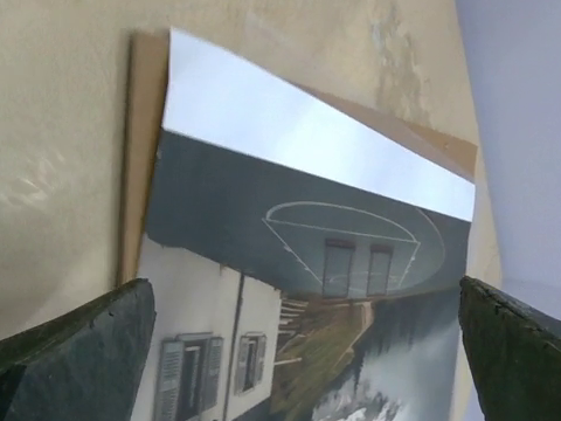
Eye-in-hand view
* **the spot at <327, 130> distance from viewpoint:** 270 mm
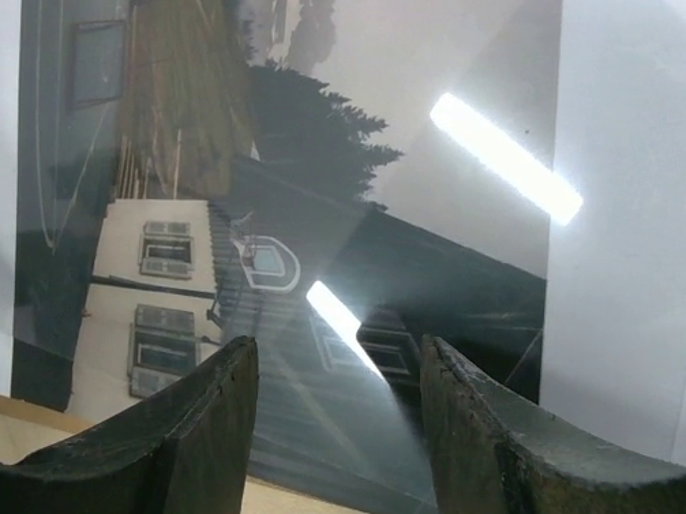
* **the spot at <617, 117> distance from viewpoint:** 134 mm
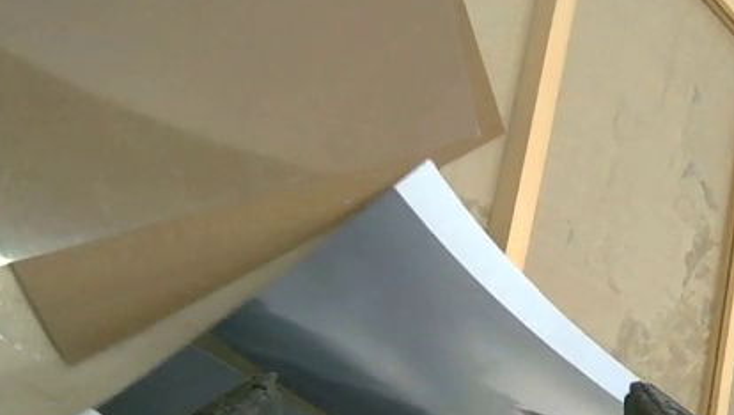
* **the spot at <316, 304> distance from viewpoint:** 413 mm
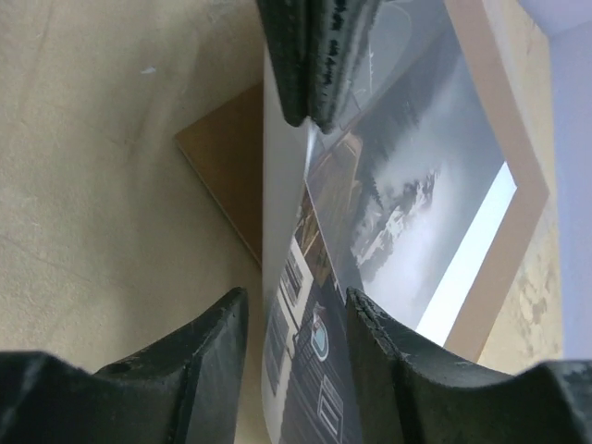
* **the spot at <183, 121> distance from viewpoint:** 206 mm
